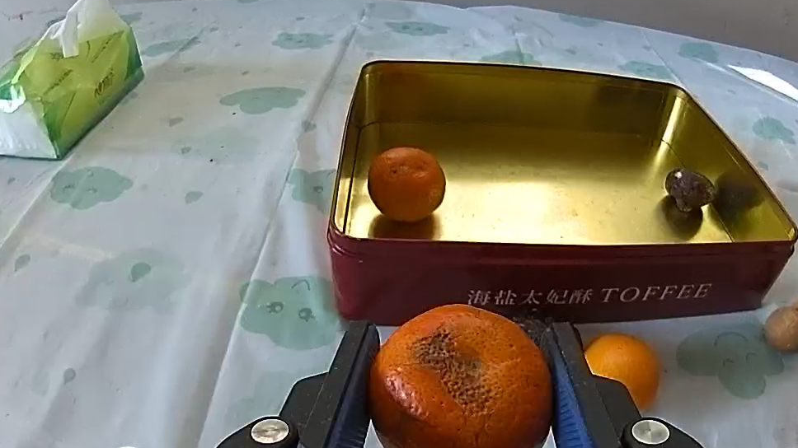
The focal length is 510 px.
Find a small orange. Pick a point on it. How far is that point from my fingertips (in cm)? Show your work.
Where the fingertips would meet: at (457, 335), depth ≈ 13.1 cm
Small orange: at (406, 183), depth ≈ 25.6 cm
Forward = object depth - fingertip depth = 25.6 - 13.1 = 12.5 cm
Right of the fingertips ≈ -2.6 cm
Down from the fingertips ≈ -4.5 cm
Total distance = sqrt(forward^2 + right^2 + down^2) = sqrt(12.5^2 + (-2.6)^2 + (-4.5)^2) = 13.5 cm
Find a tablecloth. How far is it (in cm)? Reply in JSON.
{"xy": [44, 305], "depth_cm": 19.8}
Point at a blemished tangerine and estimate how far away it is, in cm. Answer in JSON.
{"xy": [460, 399], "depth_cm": 9.2}
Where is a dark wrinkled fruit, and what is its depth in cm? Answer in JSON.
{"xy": [691, 189], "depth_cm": 29.5}
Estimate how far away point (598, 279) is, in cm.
21.3
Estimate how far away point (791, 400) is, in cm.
19.8
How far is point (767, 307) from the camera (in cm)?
24.6
